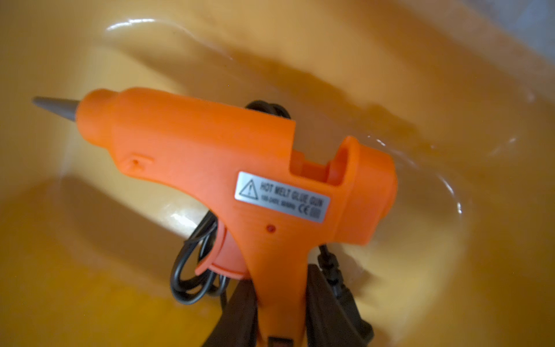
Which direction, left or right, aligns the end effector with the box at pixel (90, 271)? left
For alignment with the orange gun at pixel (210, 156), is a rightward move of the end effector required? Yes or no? no
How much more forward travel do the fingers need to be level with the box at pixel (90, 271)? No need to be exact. 1 centimetre
